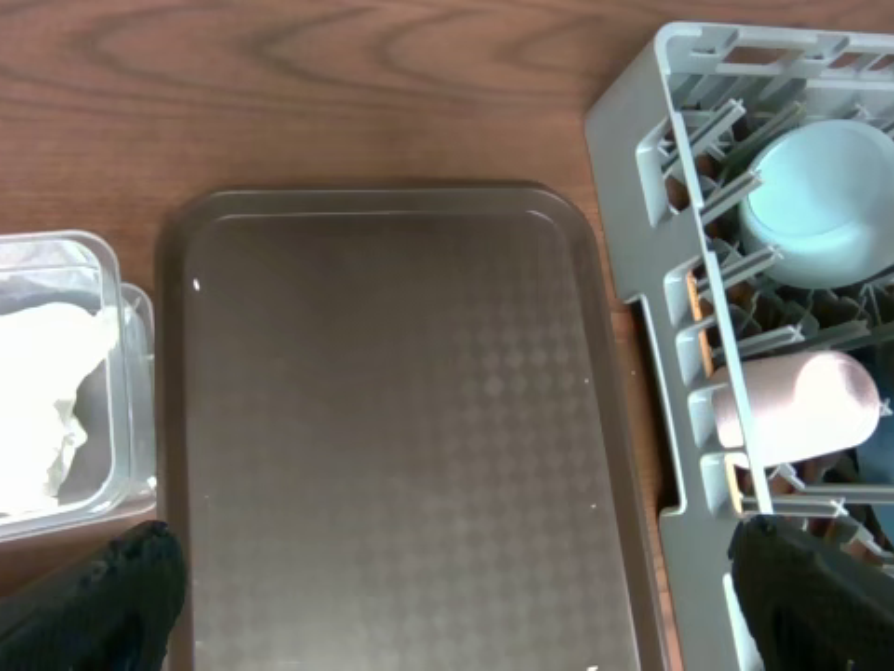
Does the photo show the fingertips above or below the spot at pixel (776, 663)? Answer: The fingertips appear above the spot at pixel (776, 663) in the photo.
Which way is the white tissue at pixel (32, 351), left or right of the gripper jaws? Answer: For the white tissue at pixel (32, 351), it's left.
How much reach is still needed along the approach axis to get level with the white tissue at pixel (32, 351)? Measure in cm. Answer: It's 21.9 cm.
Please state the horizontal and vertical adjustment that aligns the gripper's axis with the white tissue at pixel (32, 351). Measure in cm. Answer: You'd move 23.0 cm left and 7.9 cm down.
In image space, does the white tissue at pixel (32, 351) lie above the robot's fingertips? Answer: Yes.
